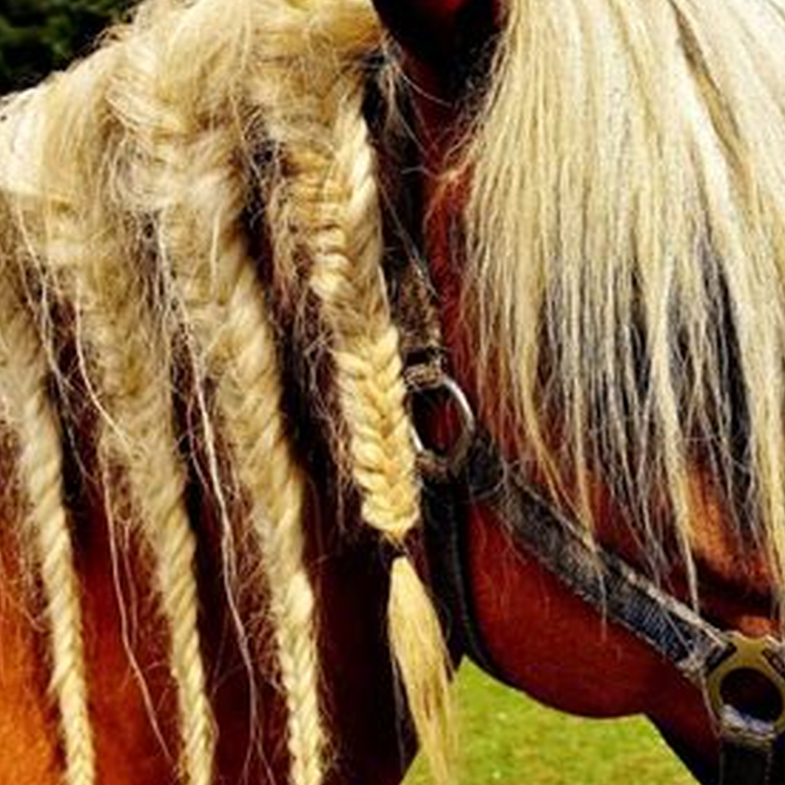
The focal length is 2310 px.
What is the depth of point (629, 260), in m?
1.07
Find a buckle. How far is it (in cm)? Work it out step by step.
Pixel: (752, 692)
Endpoints: (732, 629), (766, 743)
Apparent size = √((766 - 732)² + (743 - 629)²) = 119 px
True size ≈ 5.7 cm
Depth = focal length · true size / apparent size = 2310 · 5.7 / 119 = 110.6 cm
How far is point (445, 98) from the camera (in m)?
1.12
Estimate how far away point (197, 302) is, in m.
1.15
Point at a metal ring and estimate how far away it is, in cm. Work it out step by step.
Pixel: (462, 439)
Endpoints: (442, 374), (445, 479)
Apparent size = √((445 - 442)² + (479 - 374)²) = 105 px
True size ≈ 5.1 cm
Depth = focal length · true size / apparent size = 2310 · 5.1 / 105 = 112.2 cm
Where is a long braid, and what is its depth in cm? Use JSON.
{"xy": [177, 595], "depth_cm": 115.6}
